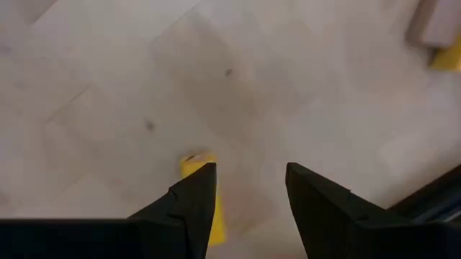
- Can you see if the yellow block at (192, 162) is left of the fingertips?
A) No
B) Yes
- B
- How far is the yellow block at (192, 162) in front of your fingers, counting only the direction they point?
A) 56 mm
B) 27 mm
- A
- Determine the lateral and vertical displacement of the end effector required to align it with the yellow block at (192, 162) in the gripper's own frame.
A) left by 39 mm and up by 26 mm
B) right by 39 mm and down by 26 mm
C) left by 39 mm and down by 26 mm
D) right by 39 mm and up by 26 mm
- C
